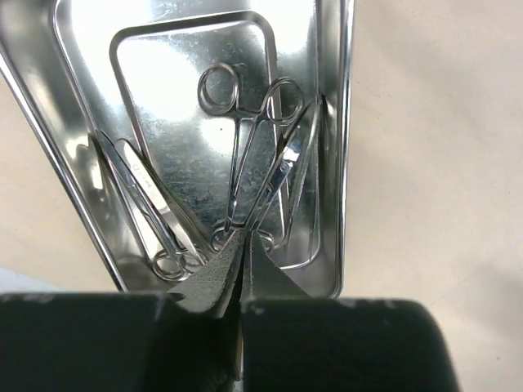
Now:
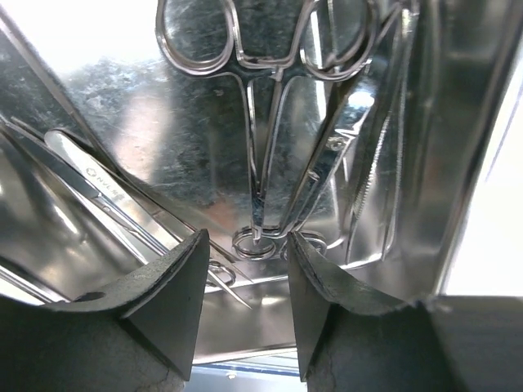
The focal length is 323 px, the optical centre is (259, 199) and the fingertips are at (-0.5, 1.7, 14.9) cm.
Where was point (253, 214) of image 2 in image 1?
[228, 210]
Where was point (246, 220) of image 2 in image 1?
[223, 215]
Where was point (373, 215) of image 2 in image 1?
[305, 222]
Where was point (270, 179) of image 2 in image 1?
[241, 186]
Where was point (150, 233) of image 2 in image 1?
[160, 218]
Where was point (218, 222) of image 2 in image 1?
[206, 215]
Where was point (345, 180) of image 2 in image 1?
[287, 194]
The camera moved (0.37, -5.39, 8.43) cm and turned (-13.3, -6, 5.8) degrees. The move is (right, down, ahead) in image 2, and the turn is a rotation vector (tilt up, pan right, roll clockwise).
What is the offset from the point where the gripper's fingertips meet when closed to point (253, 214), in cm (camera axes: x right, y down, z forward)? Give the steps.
In image 1: (228, 210)
Lens distortion: small
Without the rotation = (228, 210) rotated by (13.3, 6, -5.8) degrees = (259, 136)
Parallax in y = 136 - 214 = -78 px
Pixels from centre = 136 - 199 = -63 px
Depth = (focal length * move down - pixels from centre * move ahead) / parallax = (323 * (-5.39) - (-63) * 8.43) / (-78) = (-1740.97 - (-531.09)) / (-78) = -1209.88 / (-78) = 15.5 cm
Right of the camera = (x - centre x) * depth / focal length = (253 - 259) * 15.5 / 323 = -0.3 cm
Down from the camera = (y - centre y) * depth / focal length = (214 - 199) * 15.5 / 323 = 0.7 cm
Offset = (right, down, depth) - fingertips = (-0.3, 0.7, 15.5) - (-0.5, 1.7, 14.9) = (0.2, -1.0, 0.6) cm
Between the fingers? maybe
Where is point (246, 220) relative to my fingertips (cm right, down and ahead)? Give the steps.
In image 1: (223, 215)
Lens distortion: small
Without the rotation = (223, 215) rotated by (13.3, 6, -5.8) degrees = (255, 141)
Parallax in y = 141 - 220 = -79 px
Pixels from centre = 141 - 199 = -58 px
Depth = (focal length * move down - pixels from centre * move ahead) / parallax = (323 * (-5.39) - (-58) * 8.43) / (-79) = (-1740.97 - (-488.94)) / (-79) = -1252.03 / (-79) = 15.8 cm
Right of the camera = (x - centre x) * depth / focal length = (246 - 259) * 15.8 / 323 = -0.6 cm
Down from the camera = (y - centre y) * depth / focal length = (220 - 199) * 15.8 / 323 = 1.0 cm
Offset = (right, down, depth) - fingertips = (-0.6, 1.0, 15.8) - (-0.5, 1.7, 14.9) = (-0.1, -0.7, 0.9) cm
Between the fingers? maybe
